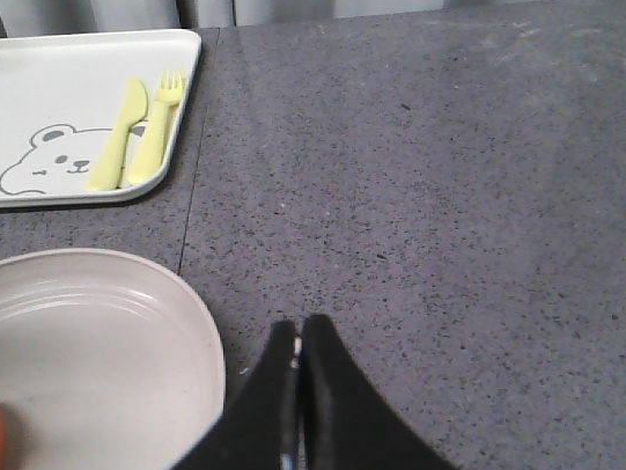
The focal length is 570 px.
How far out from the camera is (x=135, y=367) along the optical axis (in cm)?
30.2

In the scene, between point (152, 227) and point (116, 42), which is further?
point (116, 42)

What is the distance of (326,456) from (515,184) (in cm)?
35.8

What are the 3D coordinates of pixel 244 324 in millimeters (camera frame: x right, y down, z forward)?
(-38, 50, 319)

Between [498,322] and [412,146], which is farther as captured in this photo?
[412,146]

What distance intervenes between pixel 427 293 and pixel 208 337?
126 mm

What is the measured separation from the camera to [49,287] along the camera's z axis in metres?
0.328

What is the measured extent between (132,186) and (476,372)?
0.247 metres

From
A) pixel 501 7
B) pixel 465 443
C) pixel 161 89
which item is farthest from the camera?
pixel 501 7

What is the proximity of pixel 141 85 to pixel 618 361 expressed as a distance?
0.422 meters

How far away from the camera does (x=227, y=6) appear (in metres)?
0.606

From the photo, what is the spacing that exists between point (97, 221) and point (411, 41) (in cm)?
35.4

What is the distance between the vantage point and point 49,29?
0.619 m

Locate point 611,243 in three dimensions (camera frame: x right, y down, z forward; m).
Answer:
(0.180, 0.005, 0.352)

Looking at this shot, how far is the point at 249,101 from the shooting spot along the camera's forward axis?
19.42 inches

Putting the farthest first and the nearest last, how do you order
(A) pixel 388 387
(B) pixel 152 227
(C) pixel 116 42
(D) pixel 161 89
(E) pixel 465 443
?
(C) pixel 116 42, (D) pixel 161 89, (B) pixel 152 227, (A) pixel 388 387, (E) pixel 465 443

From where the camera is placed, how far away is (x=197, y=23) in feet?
2.033

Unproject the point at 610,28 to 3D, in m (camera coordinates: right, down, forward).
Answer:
(0.292, -0.203, 0.563)

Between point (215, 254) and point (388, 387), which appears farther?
point (215, 254)

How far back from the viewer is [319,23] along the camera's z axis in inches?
23.76

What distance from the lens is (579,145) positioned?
42.6 centimetres

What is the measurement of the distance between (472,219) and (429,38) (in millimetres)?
269

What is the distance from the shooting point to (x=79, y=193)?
38.5 centimetres
